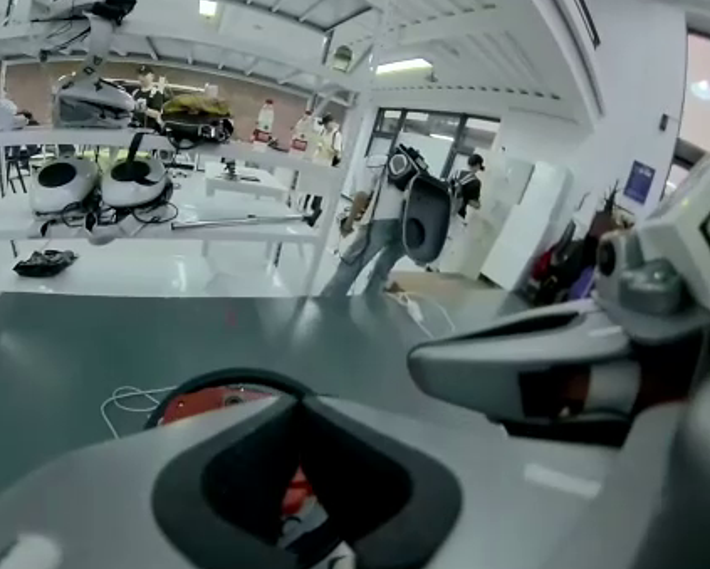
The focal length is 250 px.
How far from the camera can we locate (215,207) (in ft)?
3.854

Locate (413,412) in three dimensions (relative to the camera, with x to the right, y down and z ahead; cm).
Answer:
(26.1, 53.3, 103.4)

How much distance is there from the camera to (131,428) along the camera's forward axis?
1.678 feet

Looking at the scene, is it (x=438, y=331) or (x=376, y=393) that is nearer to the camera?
(x=376, y=393)

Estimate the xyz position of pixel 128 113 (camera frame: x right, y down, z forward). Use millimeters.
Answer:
(-1063, -857, 763)

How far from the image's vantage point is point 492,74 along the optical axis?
2.744 m

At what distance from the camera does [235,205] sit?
4.242 ft

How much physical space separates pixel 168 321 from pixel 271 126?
0.994 meters

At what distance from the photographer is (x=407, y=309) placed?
1.751m

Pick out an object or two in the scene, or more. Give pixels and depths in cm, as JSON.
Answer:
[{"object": "vacuum", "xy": [205, 400], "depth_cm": 33.3}]

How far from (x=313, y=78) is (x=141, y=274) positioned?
154.6 centimetres

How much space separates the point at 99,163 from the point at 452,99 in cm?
512.9

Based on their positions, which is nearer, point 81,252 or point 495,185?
point 81,252

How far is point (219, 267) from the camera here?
1596 mm

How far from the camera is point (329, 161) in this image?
1292 mm

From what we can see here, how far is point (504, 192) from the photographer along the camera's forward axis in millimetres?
3110

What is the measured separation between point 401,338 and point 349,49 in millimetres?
1500

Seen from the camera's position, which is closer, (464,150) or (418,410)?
(418,410)
